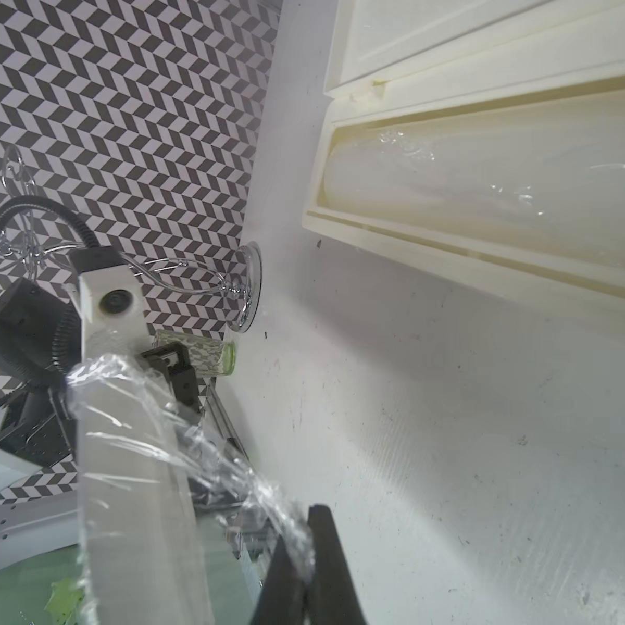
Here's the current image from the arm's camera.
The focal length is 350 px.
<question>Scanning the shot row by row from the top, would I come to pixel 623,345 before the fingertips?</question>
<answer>Yes.</answer>
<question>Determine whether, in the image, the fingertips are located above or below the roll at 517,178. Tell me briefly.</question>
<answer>The fingertips appear below the roll at 517,178 in the image.</answer>
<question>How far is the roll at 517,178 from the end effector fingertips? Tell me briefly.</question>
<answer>That's about 161 millimeters.</answer>
